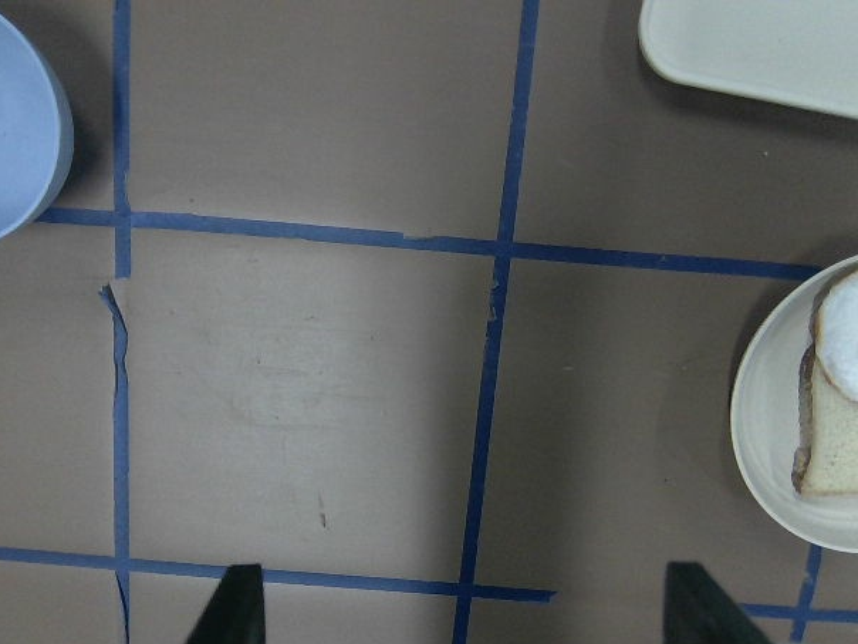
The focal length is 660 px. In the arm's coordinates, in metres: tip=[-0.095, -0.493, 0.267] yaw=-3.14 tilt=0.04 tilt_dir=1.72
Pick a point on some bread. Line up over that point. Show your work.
Bread: at (824, 469)
Where the gripper would land: (426, 369)
Error right in the picture ≈ 0.257 m
Error up in the picture ≈ -0.068 m
Picture right, in the arm's axes = (cos(yaw), sin(yaw)) = (cos(-3.14), sin(-3.14)) = (-1.000, -0.002)
Picture up, in the arm's axes = (-sin(yaw), cos(yaw)) = (0.002, -1.000)
Move = error right × picture right + error up × picture up = 0.257 × (-1.000, -0.002) + (-0.068) × (0.002, -1.000) = (-0.257, 0.067) m
Target = tip + move = (-0.095, -0.493) + (-0.257, 0.067) = (-0.352, -0.426) m
Distance to move = √((-0.257)² + 0.067²) = 0.266 m
Lined up already (within 0.02 m)? 0.266 ≥ 0.02, so no
